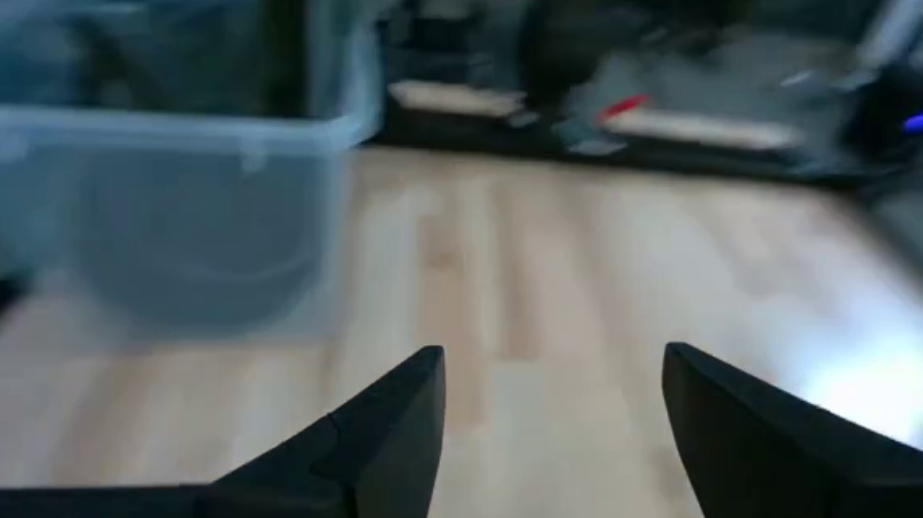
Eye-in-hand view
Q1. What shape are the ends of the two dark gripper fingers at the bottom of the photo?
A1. They are wedge-shaped, with slanted top edges.

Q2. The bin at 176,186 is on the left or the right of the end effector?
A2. Left.

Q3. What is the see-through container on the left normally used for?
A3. Storing or holding things

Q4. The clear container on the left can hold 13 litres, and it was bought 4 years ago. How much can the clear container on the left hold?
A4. 13 litres

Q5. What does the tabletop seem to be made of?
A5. It seems to be made of light-coloured wood.

